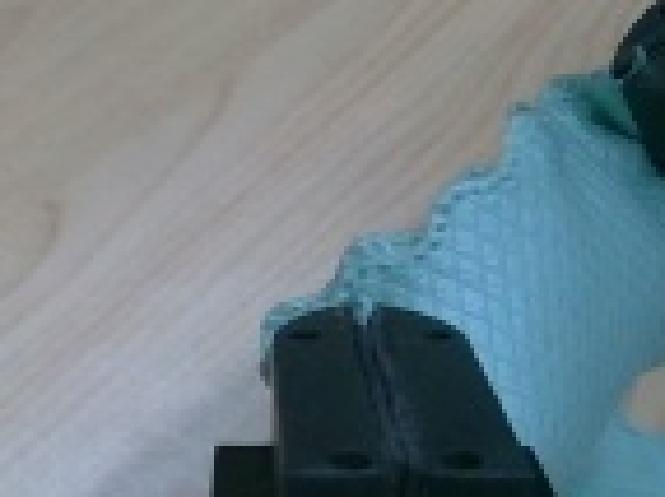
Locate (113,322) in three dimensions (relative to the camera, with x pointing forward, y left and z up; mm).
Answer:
(228, 50, -17)

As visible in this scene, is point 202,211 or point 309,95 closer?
point 202,211

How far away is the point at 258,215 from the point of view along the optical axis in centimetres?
25.6

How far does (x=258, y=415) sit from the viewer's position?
0.717ft

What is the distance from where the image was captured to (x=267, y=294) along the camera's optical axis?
0.241 metres

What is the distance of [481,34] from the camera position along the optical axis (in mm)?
319

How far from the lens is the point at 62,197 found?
0.823 feet

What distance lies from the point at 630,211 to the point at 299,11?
0.179 metres

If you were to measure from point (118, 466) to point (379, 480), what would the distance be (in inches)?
5.63

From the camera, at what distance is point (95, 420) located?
21.2cm

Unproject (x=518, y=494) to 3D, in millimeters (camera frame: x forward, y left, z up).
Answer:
(73, -13, -18)

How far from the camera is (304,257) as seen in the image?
0.818 feet

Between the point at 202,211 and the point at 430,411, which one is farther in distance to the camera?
the point at 202,211

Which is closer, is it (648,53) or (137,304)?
(648,53)

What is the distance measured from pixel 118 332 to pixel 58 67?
0.302ft

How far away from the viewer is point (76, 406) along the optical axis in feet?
0.697

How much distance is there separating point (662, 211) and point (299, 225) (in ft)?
0.368
